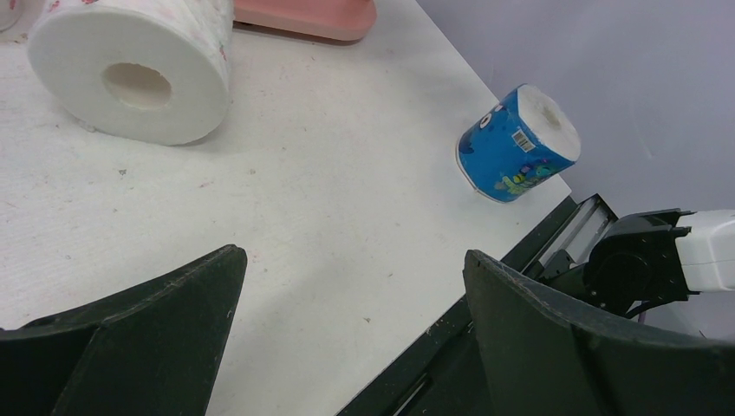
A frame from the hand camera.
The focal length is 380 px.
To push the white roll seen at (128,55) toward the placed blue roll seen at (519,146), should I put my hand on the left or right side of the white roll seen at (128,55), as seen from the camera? left
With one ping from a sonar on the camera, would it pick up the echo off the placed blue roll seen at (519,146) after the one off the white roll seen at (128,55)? yes
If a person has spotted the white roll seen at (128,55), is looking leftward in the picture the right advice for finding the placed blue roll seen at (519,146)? no
